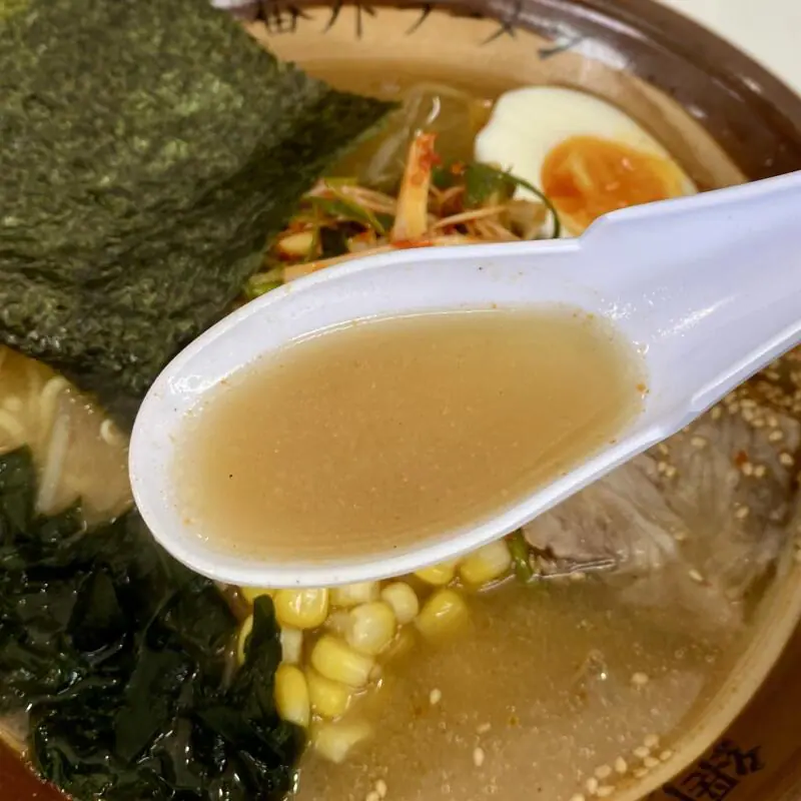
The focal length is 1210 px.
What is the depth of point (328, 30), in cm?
27.7
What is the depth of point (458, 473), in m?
0.226
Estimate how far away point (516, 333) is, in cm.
23.6
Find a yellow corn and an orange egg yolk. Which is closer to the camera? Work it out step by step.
Yellow corn: pixel (340, 662), depth: about 23.7 cm
Orange egg yolk: pixel (603, 179), depth: about 27.2 cm
Depths: 23.7 < 27.2
Closer to the camera: yellow corn
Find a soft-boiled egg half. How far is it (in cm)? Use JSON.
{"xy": [578, 154], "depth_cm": 27.4}
